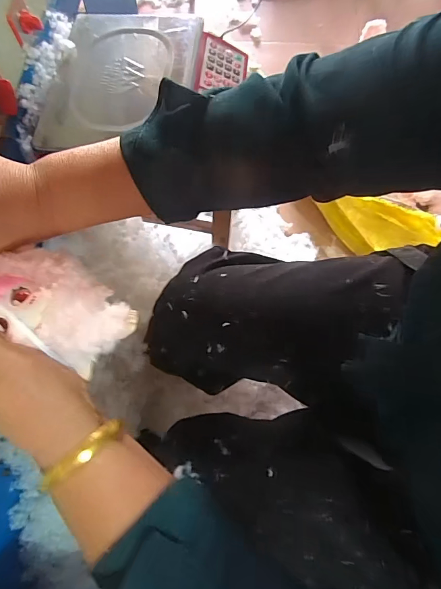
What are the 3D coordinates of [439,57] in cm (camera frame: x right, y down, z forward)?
(11.6, -12.7, 19.8)

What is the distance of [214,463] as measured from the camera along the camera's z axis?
428mm

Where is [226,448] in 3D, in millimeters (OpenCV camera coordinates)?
(3, 163, 437)

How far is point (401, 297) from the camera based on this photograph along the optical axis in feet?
1.400

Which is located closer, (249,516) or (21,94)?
(249,516)

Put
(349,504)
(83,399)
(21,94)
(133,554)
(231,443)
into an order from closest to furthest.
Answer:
(133,554)
(83,399)
(349,504)
(231,443)
(21,94)

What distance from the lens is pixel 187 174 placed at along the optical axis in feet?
0.857

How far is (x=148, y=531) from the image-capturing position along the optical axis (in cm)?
22.3

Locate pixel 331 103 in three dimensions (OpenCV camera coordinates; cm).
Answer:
(7.0, -12.4, 23.5)

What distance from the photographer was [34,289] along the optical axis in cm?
23.8

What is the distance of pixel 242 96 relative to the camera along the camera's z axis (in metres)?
0.256

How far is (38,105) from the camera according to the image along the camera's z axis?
522 mm

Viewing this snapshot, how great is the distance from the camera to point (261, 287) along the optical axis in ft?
1.446

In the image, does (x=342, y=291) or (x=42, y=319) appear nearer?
(x=42, y=319)

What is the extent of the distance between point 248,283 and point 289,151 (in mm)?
206

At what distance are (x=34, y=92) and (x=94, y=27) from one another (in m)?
0.167

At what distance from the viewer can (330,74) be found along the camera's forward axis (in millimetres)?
236

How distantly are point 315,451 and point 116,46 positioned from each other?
640mm

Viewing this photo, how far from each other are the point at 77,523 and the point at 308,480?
258 millimetres

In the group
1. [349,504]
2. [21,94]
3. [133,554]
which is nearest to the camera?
[133,554]

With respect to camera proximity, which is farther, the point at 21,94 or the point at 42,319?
the point at 21,94

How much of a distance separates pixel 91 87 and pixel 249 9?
3.827 ft

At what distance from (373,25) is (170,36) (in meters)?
0.801
